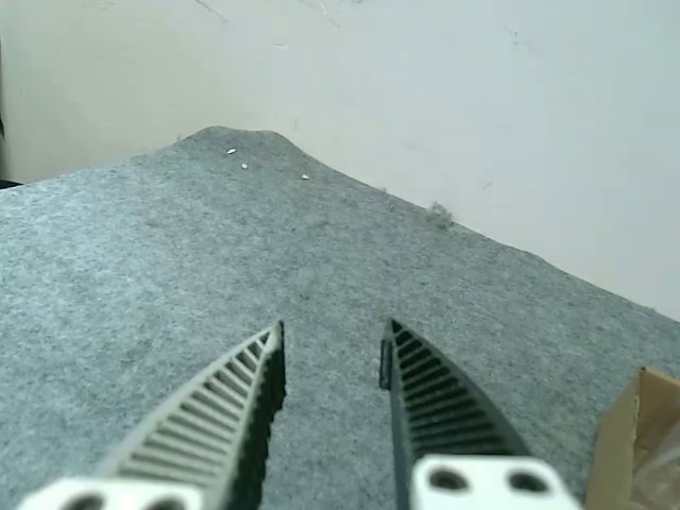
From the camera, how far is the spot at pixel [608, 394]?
The spot at pixel [608, 394] sits about 30.9 cm away.
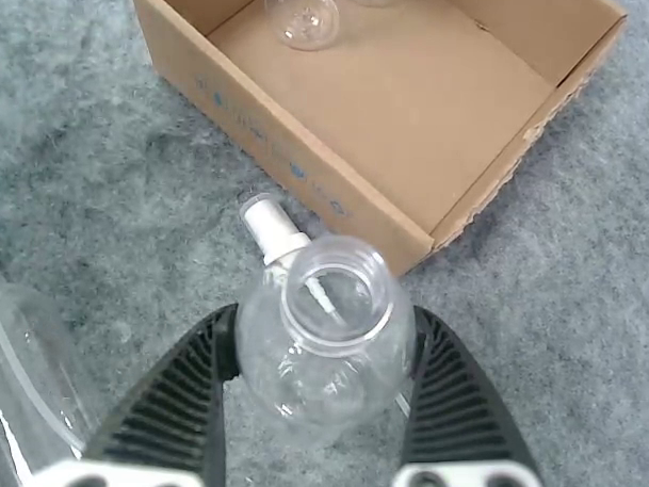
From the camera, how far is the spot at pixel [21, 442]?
The spot at pixel [21, 442] sits about 18.2 cm away.
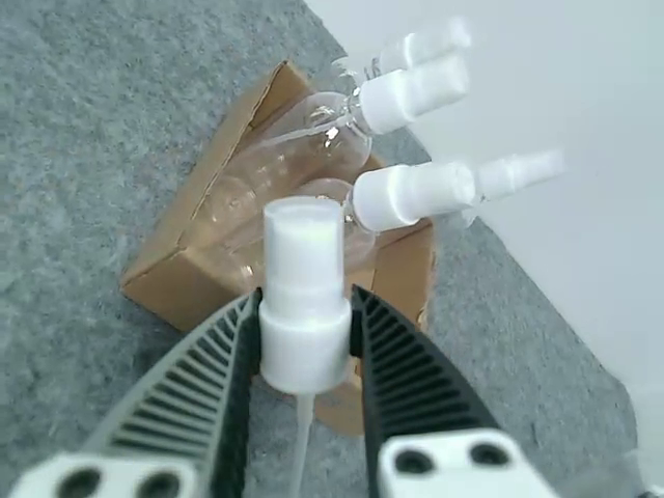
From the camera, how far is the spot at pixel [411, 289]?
The spot at pixel [411, 289] sits about 32.0 cm away.
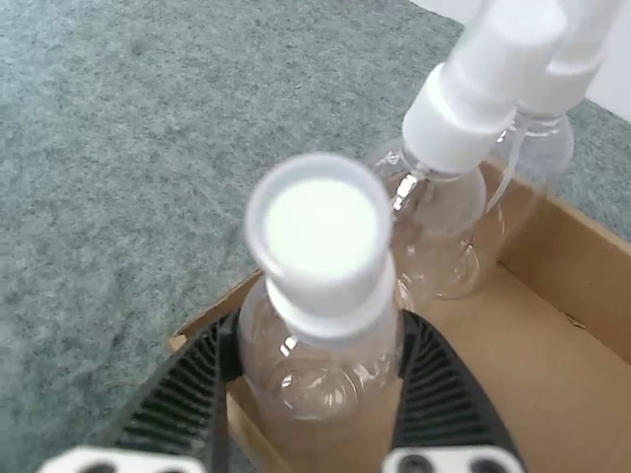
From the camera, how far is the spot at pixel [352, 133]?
The spot at pixel [352, 133] sits about 27.0 cm away.
